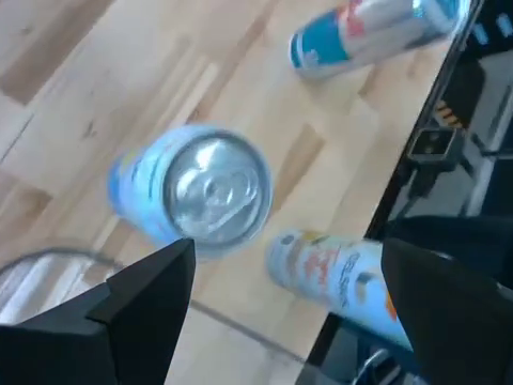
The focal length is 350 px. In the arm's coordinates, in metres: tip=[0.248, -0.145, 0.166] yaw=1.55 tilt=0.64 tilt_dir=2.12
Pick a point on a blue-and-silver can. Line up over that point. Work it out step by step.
Blue-and-silver can: pixel (370, 30)
Where the gripper would land: (220, 236)
Offset right in the image ≈ 0.130 m
Offset up in the image ≈ 0.134 m
Image right, in the arm's axes = (cos(yaw), sin(yaw)) = (cos(1.55), sin(1.55)) = (0.021, 1.000)
Image up, in the arm's axes = (-sin(yaw), cos(yaw)) = (-1.000, 0.021)
Move = offset right · image right + offset up · image up = 0.130 · (0.021, 1.000) + 0.134 · (-1.000, 0.021) = (-0.131, 0.133) m
Target = tip + move = (0.248, -0.145) + (-0.131, 0.133) = (0.117, -0.012) m
Length of the move = √((-0.131)² + 0.133²) = 0.187 m
Already lined up (within 0.02 m)? 0.187 ≥ 0.02, so no
